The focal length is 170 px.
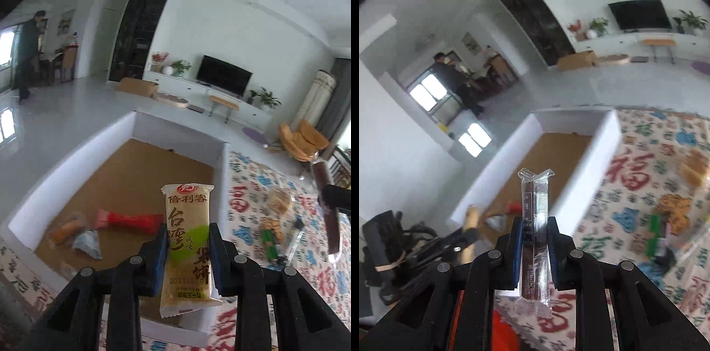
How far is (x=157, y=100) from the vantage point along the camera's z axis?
2.499 metres

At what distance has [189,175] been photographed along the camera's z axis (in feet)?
1.538

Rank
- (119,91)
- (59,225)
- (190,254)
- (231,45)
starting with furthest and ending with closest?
(119,91) > (231,45) > (59,225) > (190,254)

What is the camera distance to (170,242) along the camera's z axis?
0.106 meters

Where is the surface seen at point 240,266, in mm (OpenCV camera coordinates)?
(31, 44, 67)

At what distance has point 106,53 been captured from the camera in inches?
104.16

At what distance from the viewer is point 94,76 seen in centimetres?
300.1

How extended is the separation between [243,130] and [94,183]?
2.526 meters

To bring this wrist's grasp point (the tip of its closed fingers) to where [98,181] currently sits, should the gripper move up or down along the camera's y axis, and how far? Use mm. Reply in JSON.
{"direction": "up", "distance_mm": 29}

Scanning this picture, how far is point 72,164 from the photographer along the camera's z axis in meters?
0.295

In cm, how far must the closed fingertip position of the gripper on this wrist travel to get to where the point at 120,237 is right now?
21.0

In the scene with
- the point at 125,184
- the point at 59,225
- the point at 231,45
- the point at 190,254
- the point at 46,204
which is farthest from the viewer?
the point at 231,45

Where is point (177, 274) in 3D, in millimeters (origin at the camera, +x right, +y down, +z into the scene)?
(0, 64, 94)

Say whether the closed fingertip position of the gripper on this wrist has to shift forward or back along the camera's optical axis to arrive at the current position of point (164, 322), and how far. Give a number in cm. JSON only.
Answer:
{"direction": "forward", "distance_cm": 6.2}

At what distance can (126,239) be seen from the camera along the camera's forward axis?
28.9cm

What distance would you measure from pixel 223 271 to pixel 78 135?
5.865 feet

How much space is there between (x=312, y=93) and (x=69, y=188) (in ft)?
10.626

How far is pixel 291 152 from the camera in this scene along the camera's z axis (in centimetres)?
165.2

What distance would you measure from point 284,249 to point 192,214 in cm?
40.2

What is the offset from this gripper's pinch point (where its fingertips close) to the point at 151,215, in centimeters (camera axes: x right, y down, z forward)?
(-5.8, 3.8, 20.0)

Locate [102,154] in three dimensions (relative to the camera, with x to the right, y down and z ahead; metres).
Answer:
(-0.188, -0.057, 0.397)

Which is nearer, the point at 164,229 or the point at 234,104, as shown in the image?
the point at 164,229

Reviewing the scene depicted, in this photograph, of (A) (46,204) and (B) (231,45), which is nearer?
(A) (46,204)

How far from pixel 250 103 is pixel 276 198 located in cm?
263.9

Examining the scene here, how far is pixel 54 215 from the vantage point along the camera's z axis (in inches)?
10.56

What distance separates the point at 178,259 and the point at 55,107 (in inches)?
105.47
